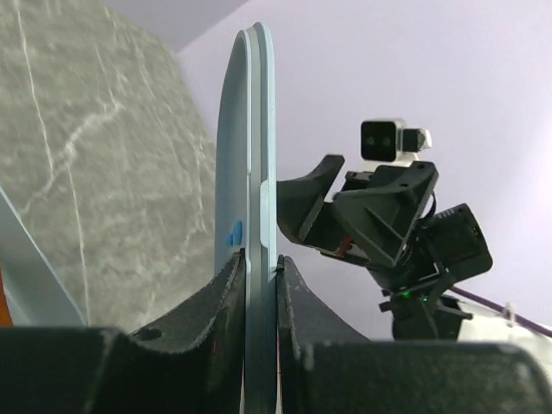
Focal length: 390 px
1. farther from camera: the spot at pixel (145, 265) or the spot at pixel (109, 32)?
spot at pixel (109, 32)
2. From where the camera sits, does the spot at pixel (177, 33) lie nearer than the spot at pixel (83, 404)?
No
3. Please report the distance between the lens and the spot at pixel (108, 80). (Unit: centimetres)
52.5
